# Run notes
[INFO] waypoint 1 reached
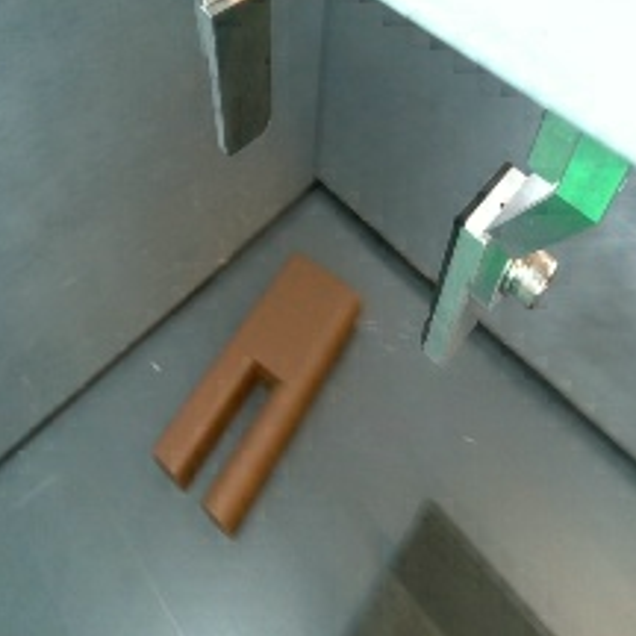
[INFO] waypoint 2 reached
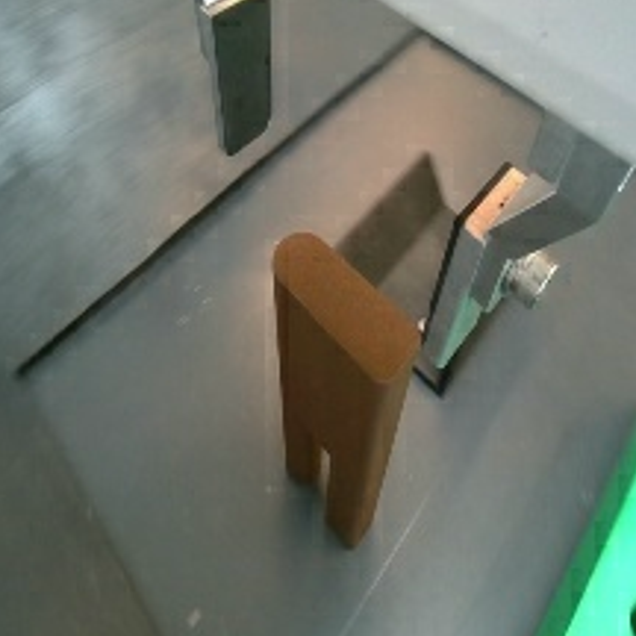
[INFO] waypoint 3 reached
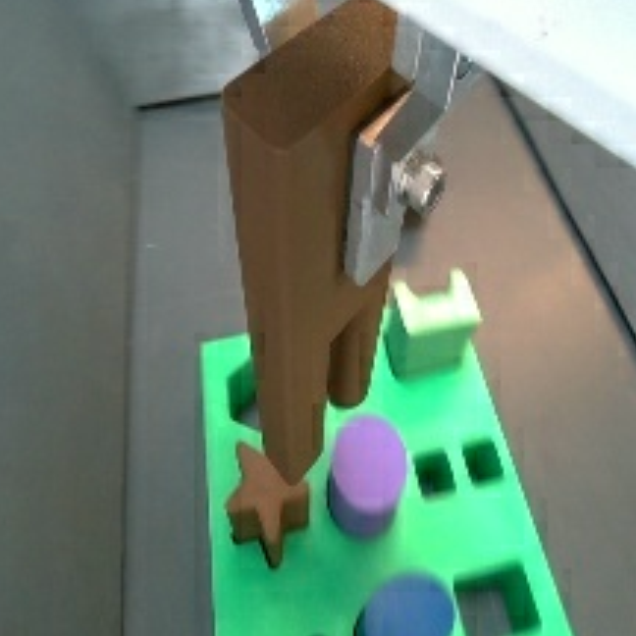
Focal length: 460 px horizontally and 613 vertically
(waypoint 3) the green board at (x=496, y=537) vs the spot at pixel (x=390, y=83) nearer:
the spot at pixel (x=390, y=83)
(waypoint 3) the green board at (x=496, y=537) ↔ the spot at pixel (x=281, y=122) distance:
0.30m
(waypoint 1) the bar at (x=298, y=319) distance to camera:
0.32m
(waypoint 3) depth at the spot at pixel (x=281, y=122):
0.11m
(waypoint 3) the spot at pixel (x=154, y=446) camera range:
0.40m
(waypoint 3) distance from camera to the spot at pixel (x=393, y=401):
0.37m
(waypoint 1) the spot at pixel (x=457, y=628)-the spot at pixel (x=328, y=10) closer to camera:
the spot at pixel (x=457, y=628)
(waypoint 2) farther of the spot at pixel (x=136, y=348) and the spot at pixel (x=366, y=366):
the spot at pixel (x=136, y=348)
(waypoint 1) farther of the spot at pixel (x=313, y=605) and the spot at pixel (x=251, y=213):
the spot at pixel (x=251, y=213)
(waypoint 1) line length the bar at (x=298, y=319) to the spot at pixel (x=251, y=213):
0.09m
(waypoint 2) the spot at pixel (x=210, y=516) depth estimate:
0.29m
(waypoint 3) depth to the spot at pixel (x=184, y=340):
0.45m
